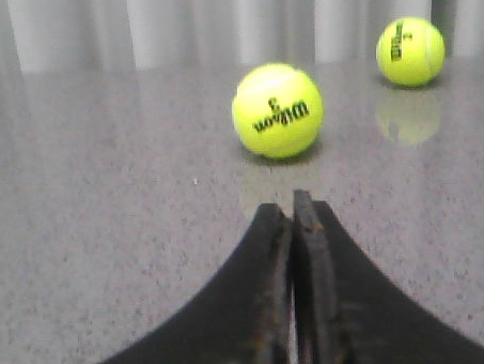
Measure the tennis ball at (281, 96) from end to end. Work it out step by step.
Real span: about 6.9 cm
Endpoints: (262, 154), (292, 66)
Span in the image = sqrt((292 - 262)^2 + (154 - 66)^2) = 93 px
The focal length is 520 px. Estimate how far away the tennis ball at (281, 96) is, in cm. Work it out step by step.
Distance = focal length * real span / span in the image = 520 * 6.9 / 93 = 38.6 cm
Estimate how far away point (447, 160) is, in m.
0.386
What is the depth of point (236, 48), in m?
0.675
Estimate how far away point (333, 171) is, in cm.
37.6
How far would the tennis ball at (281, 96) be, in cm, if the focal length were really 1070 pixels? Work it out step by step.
Distance = focal length * real span / span in the image = 1070 * 6.9 / 93 = 79.4 cm
